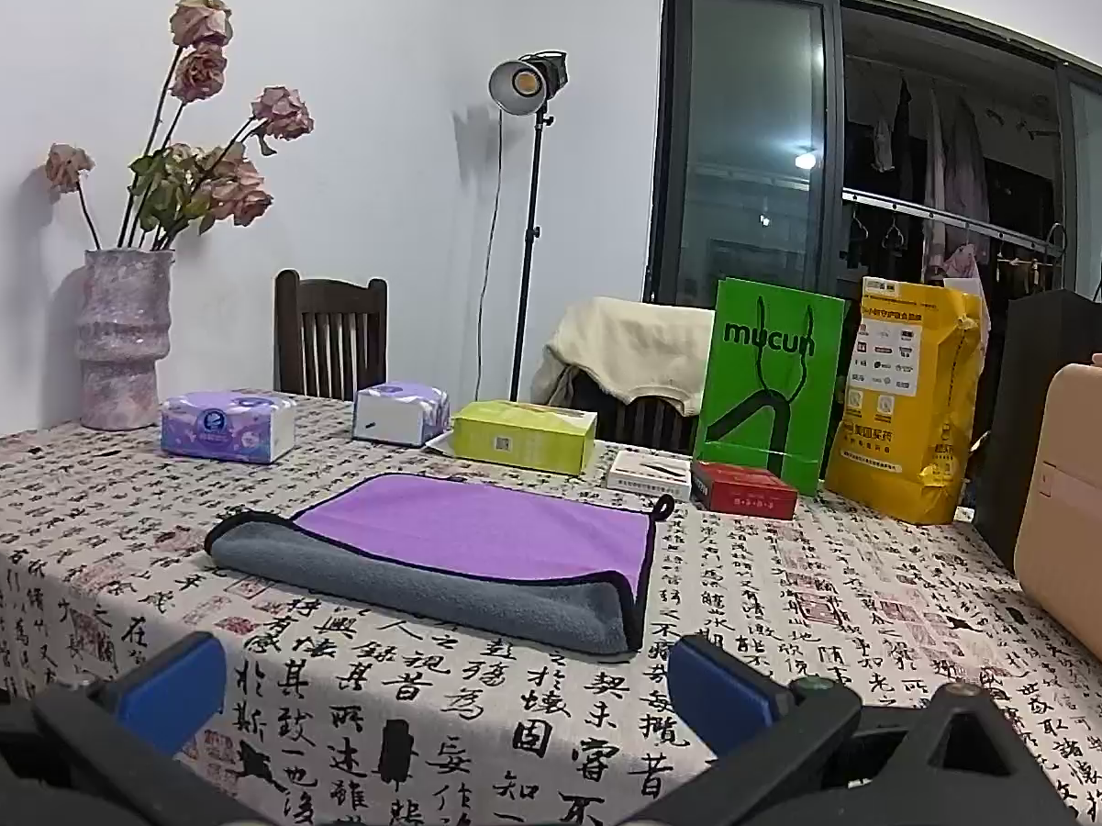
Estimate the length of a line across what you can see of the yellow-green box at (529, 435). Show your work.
Actual span ≈ 17.3 cm
Opposite edges: (453, 425), (592, 445)
Span in pixels = √((592 - 453)² + (445 - 425)²) = 140 px
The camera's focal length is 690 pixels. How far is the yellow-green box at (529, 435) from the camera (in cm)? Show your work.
Depth = focal length × actual span / span in pixels = 690 × 17.3 / 140 = 85.3 cm
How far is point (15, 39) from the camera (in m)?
0.61
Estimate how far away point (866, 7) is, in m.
1.75
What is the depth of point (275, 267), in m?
1.29
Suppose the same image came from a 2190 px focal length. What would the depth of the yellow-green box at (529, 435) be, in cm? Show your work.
Depth = focal length × actual span / span in pixels = 2190 × 17.3 / 140 = 270.6 cm
